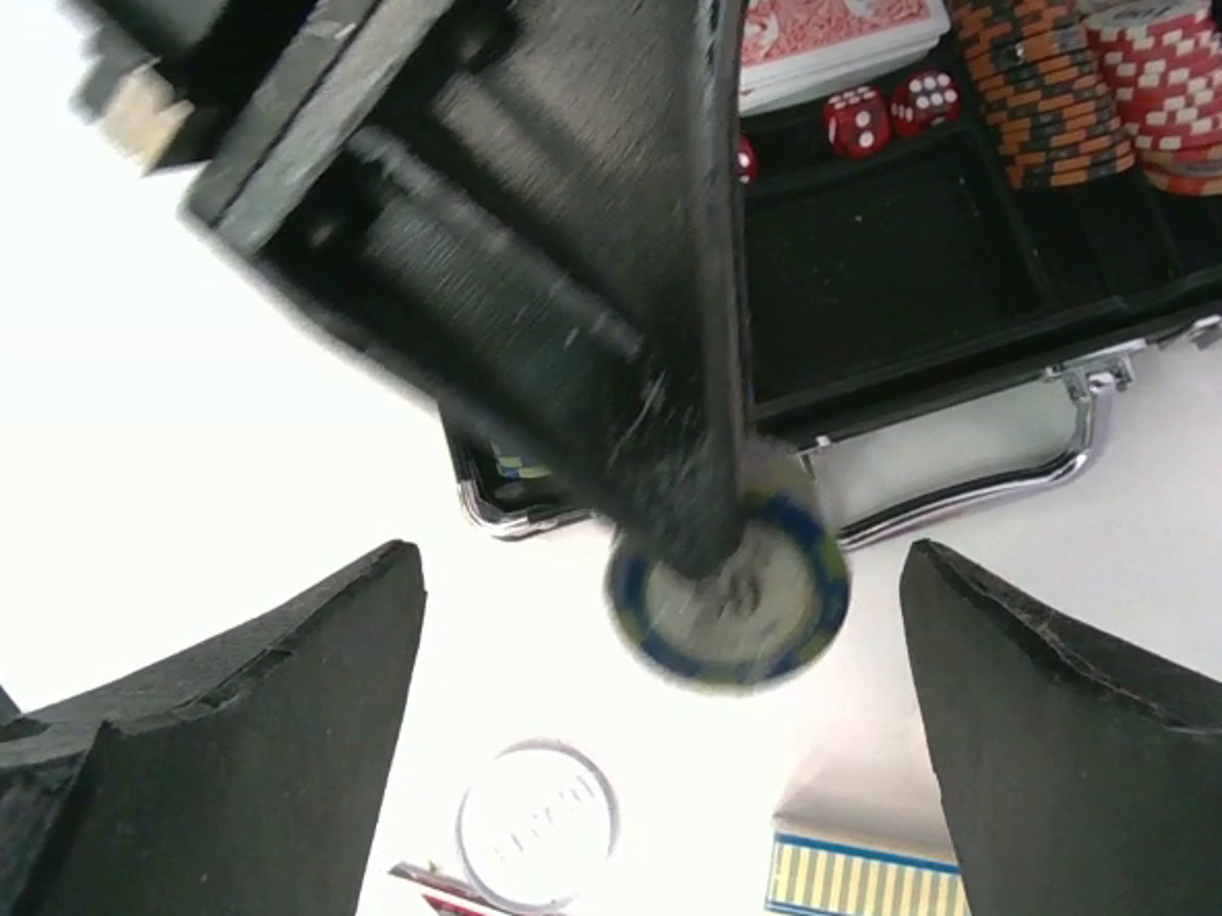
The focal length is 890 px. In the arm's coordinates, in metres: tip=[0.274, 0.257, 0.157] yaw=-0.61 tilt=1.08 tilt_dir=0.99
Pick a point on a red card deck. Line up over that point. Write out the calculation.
Red card deck: pixel (823, 13)
Going straight down, the gripper lands at: (663, 558)
Gap right in the picture ≈ 0.046 m
Gap up in the picture ≈ 0.194 m
Picture right, in the arm's axes = (cos(yaw), sin(yaw)) = (cos(-0.61), sin(-0.61)) = (0.820, -0.573)
Picture up, in the arm's axes = (-sin(yaw), cos(yaw)) = (0.573, 0.820)
Move = gap right * picture right + gap up * picture up = 0.046 * (0.820, -0.573) + 0.194 * (0.573, 0.820) = (0.149, 0.133) m
New position = tip + move = (0.274, 0.257) + (0.149, 0.133) = (0.423, 0.390) m
Distance to move = sqrt(0.149^2 + 0.133^2) = 0.200 m
Already lined up (within 0.02 m)? 0.200 >= 0.02, so no
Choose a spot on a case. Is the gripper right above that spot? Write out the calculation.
Case: pixel (1010, 271)
Going straight down, the gripper lands at: (663, 558)
Gap right in the picture ≈ 0.108 m
Gap up in the picture ≈ 0.106 m
Picture right, in the arm's axes = (cos(yaw), sin(yaw)) = (cos(-0.61), sin(-0.61)) = (0.820, -0.573)
Picture up, in the arm's axes = (-sin(yaw), cos(yaw)) = (0.573, 0.820)
Move = gap right * picture right + gap up * picture up = 0.108 * (0.820, -0.573) + 0.106 * (0.573, 0.820) = (0.149, 0.025) m
New position = tip + move = (0.274, 0.257) + (0.149, 0.025) = (0.423, 0.282) m
Distance to move = sqrt(0.149^2 + 0.025^2) = 0.151 m
Lined up (within 0.02 m)? 0.151 >= 0.02, so no
